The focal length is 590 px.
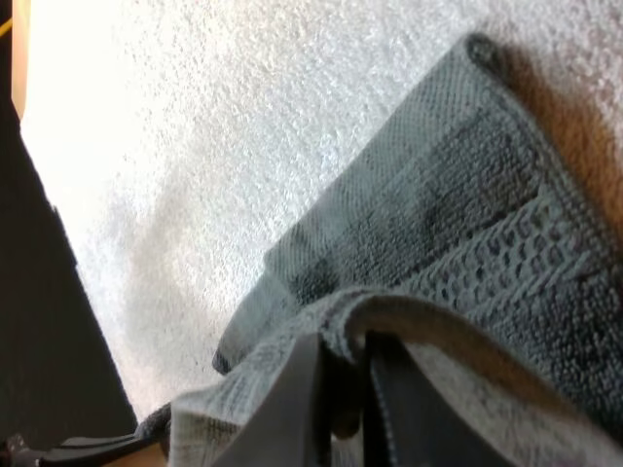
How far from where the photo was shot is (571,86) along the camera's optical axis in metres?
0.143

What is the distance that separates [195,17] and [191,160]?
0.084 meters

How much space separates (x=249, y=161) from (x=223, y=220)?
0.184 feet

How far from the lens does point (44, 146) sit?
2.117ft

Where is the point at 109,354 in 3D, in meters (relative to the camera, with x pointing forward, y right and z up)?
(0.675, -0.237, -0.127)

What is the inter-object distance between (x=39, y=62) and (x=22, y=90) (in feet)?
0.345

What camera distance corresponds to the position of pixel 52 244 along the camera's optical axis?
0.733 meters

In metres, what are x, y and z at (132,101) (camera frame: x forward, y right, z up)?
(0.396, -0.123, 0.094)

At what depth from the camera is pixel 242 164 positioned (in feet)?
0.970

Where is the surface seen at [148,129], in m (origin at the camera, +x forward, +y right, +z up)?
(0.389, -0.111, 0.074)

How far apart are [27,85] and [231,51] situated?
1.477 ft

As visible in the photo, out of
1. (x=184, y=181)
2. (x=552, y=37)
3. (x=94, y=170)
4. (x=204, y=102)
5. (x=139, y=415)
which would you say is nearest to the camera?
(x=552, y=37)

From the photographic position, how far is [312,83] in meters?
0.228

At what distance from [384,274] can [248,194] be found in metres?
0.104

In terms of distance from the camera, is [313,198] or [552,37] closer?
[552,37]

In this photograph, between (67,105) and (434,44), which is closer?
(434,44)

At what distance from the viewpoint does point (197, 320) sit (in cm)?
41.7

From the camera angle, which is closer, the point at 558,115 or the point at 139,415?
the point at 558,115

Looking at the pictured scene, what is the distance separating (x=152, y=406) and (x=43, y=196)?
1.016ft

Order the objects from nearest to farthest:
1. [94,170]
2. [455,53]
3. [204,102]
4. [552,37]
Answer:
[552,37]
[455,53]
[204,102]
[94,170]

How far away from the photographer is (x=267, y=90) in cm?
25.7

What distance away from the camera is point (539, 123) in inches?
6.27

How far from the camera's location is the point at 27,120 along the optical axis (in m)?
0.674
